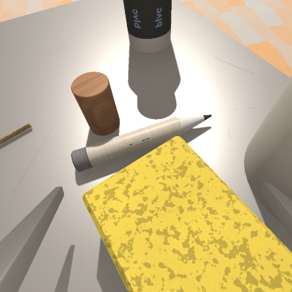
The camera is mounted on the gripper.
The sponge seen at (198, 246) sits 0.079 m from the camera.
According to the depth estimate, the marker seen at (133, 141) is 0.138 m from the camera.
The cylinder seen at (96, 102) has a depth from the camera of 0.129 m.
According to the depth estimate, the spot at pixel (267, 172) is 0.108 m from the camera.
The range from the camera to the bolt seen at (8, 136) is 0.160 m.
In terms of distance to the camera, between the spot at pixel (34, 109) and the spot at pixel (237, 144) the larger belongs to the spot at pixel (34, 109).
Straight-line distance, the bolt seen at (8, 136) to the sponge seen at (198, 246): 0.155 m.
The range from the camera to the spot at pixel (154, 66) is 0.199 m.
